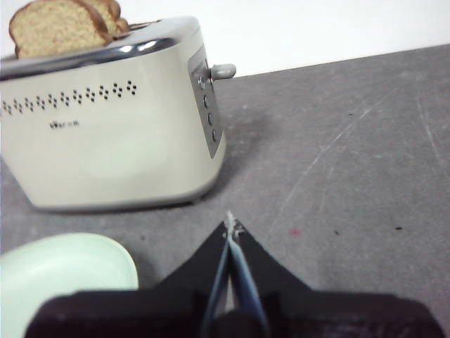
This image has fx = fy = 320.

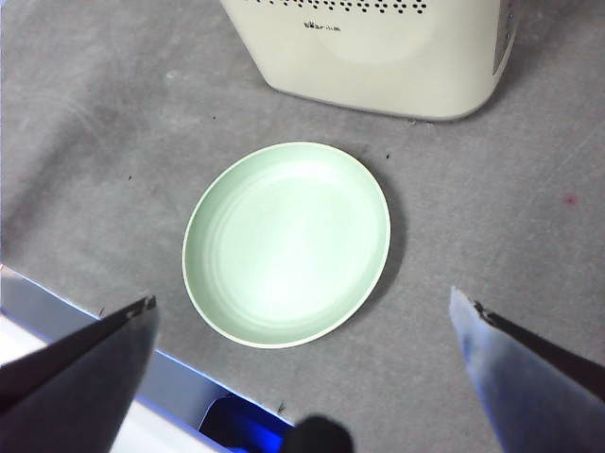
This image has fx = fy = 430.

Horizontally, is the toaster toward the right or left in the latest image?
right
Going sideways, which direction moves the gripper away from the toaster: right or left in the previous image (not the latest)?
right
